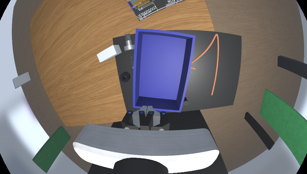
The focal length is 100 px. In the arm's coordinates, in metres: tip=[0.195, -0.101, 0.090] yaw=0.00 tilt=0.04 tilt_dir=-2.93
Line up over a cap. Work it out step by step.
Cap: at (185, 101)
Going straight down, the gripper lands at: (154, 75)
Error right in the image ≈ 0.098 m
Error up in the image ≈ -0.072 m
Image right, in the arm's axes = (cos(yaw), sin(yaw)) = (cos(0.00), sin(0.00)) = (1.000, 0.000)
Image up, in the arm's axes = (-sin(yaw), cos(yaw)) = (0.000, 1.000)
Move = error right × image right + error up × image up = 0.098 × (1.000, 0.000) + (-0.072) × (0.000, 1.000) = (0.098, -0.072) m
Target = tip + move = (0.195, -0.101) + (0.098, -0.072) = (0.293, -0.173) m
Length of the move = √(0.098² + (-0.072)²) = 0.122 m
Lined up before moving (within 0.02 m)? 0.122 ≥ 0.02, so no
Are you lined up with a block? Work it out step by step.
Block: at (109, 53)
Going straight down, the gripper lands at: (154, 75)
Error right in the image ≈ -0.119 m
Error up in the image ≈ 0.075 m
Image right, in the arm's axes = (cos(yaw), sin(yaw)) = (cos(0.00), sin(0.00)) = (1.000, 0.000)
Image up, in the arm's axes = (-sin(yaw), cos(yaw)) = (0.000, 1.000)
Move = error right × image right + error up × image up = -0.119 × (1.000, 0.000) + 0.075 × (0.000, 1.000) = (-0.119, 0.075) m
Target = tip + move = (0.195, -0.101) + (-0.119, 0.075) = (0.076, -0.026) m
Length of the move = √((-0.119)² + 0.075²) = 0.141 m
Lined up (within 0.02 m)? 0.141 ≥ 0.02, so no
